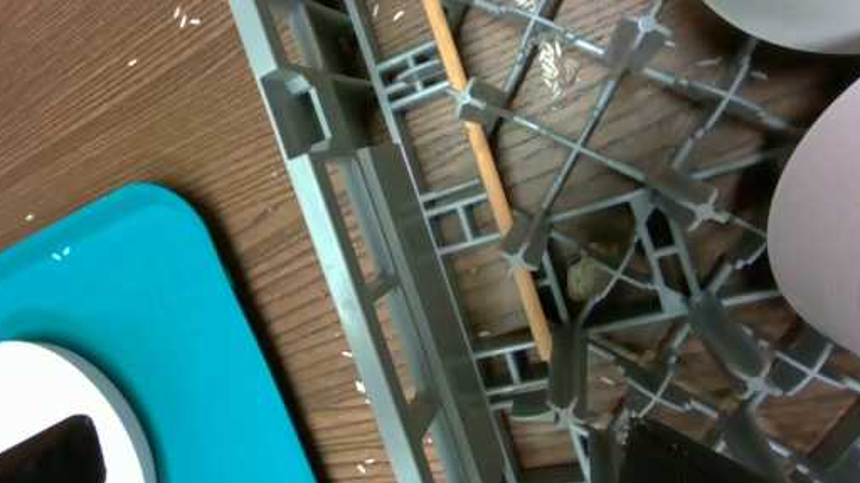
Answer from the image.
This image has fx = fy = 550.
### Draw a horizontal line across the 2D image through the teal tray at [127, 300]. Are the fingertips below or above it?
Below

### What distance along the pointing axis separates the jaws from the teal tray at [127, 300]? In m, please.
~0.237 m

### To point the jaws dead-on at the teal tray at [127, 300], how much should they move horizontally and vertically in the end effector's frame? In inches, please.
Left 6.1 in and down 4.3 in

